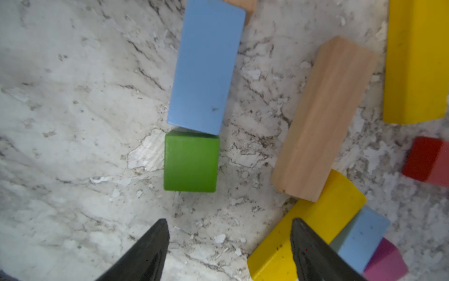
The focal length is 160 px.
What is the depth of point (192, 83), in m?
0.081
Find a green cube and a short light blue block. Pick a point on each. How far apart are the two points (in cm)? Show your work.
Green cube: at (191, 162), depth ≈ 8.7 cm
Short light blue block: at (361, 231), depth ≈ 11.1 cm
Offset across the image ≈ 12.6 cm
Depth offset = 11.1 - 8.7 = 2.4 cm
Distance = √(offset across the image² + depth offset²) = √(12.6² + 2.4²) = 12.8 cm
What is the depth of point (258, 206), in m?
0.115
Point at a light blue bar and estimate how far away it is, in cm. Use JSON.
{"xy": [206, 66], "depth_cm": 8.0}
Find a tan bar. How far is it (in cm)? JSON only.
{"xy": [323, 118], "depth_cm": 9.3}
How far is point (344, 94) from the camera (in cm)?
9.2
